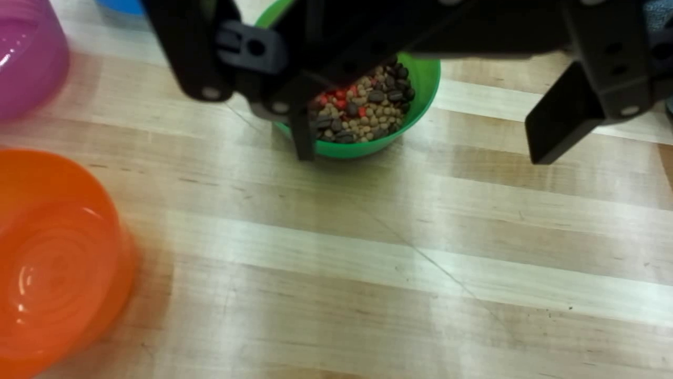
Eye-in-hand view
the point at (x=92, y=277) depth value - 26.5 centimetres
